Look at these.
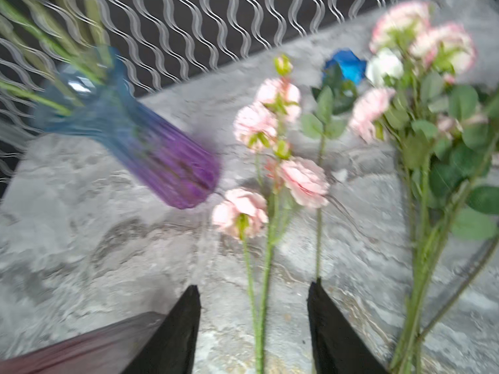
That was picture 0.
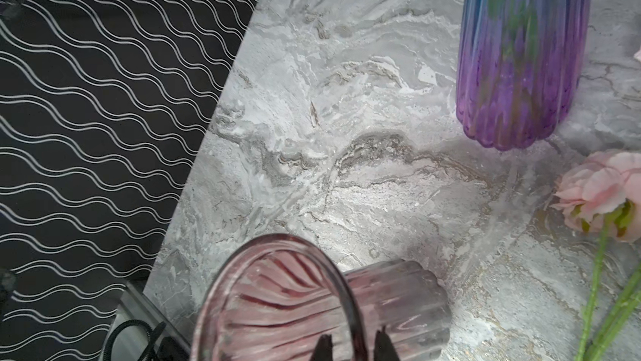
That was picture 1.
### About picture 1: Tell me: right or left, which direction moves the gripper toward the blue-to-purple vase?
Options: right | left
right

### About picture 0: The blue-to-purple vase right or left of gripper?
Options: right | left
left

